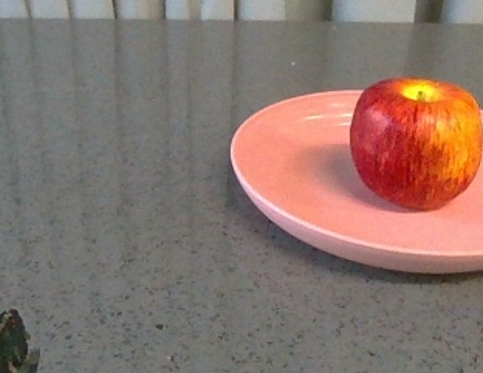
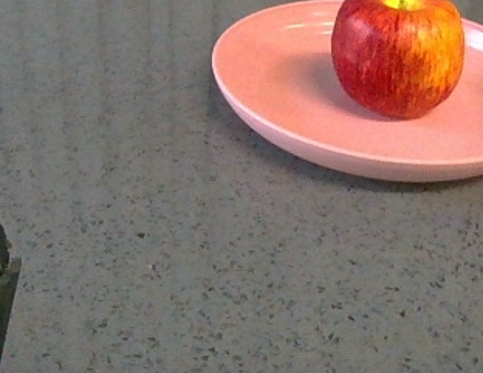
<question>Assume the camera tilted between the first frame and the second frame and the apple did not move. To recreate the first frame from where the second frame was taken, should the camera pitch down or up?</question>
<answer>up</answer>
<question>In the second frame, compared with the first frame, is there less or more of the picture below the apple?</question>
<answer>more</answer>
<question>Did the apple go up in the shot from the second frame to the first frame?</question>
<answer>no</answer>
